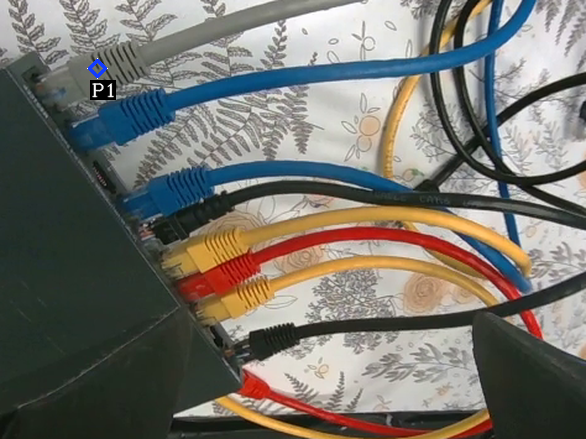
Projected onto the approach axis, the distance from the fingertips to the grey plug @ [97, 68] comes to 6.3 cm.
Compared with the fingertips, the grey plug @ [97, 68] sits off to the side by 7.4 cm to the left.
